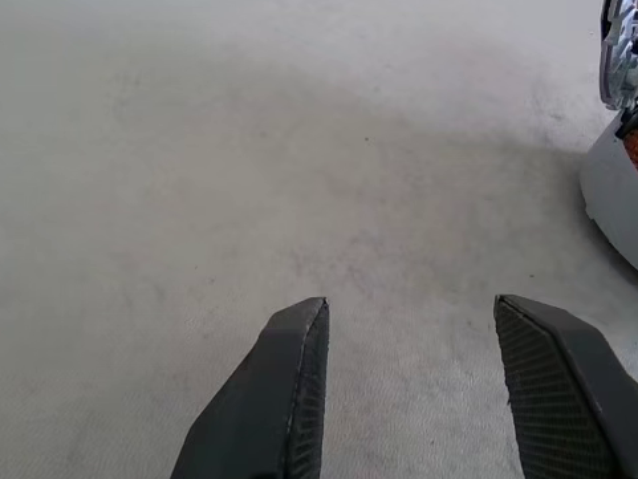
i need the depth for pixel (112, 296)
Roughly 0.111 m.

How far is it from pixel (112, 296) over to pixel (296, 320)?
Somewhere around 0.041 m.

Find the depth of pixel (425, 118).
Approximately 0.176 m.

